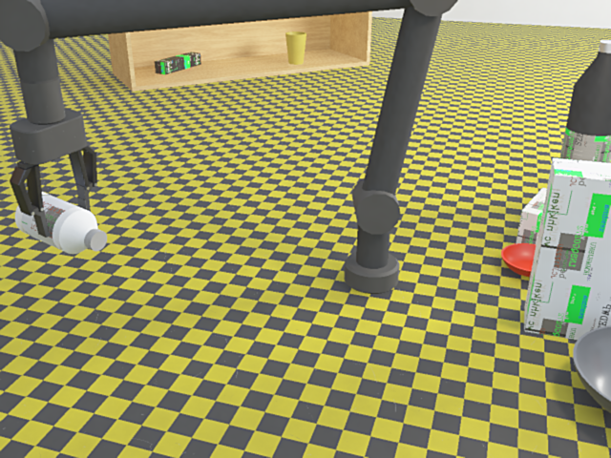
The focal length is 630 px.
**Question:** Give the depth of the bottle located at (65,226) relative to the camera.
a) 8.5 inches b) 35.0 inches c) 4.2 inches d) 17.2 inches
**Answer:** b) 35.0 inches

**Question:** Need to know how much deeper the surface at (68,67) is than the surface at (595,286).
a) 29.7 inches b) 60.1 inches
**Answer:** b) 60.1 inches

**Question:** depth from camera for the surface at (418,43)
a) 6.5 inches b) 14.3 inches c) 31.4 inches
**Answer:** c) 31.4 inches

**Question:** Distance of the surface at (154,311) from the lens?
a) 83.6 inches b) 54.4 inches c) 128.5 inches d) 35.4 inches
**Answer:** d) 35.4 inches

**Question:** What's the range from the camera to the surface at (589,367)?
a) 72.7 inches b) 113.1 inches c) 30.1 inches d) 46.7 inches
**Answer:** c) 30.1 inches

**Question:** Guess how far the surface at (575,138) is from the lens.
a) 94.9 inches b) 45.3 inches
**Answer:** b) 45.3 inches

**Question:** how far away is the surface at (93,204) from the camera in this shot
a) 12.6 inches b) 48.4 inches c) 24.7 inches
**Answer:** b) 48.4 inches

